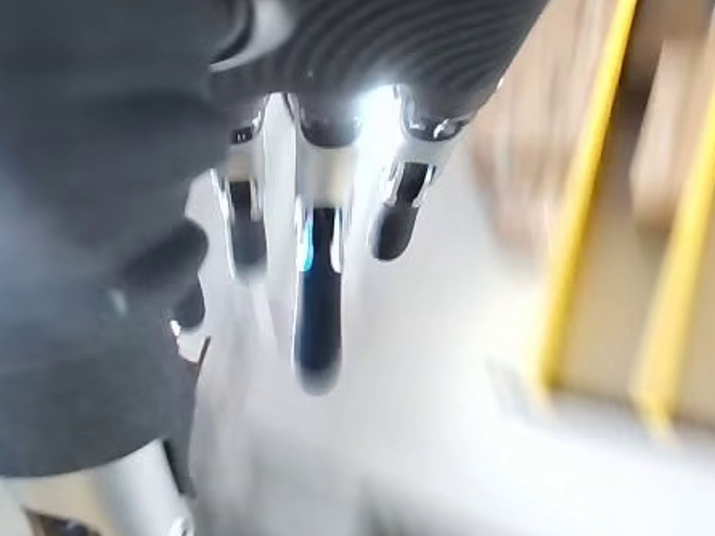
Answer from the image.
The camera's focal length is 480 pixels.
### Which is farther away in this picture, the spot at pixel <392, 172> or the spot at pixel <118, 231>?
It would be the spot at pixel <392, 172>.

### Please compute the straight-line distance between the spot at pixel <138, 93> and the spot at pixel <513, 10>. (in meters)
Just about 0.051m.

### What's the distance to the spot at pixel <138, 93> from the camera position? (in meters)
About 0.041m from the camera.

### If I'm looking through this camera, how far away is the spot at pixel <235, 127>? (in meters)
About 0.111m.

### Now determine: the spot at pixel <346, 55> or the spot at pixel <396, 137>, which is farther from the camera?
The spot at pixel <396, 137> sits farther back.

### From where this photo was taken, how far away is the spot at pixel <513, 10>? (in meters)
Depth: 0.070m.

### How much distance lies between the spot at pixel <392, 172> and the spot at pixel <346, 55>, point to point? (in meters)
Roughly 0.070m.

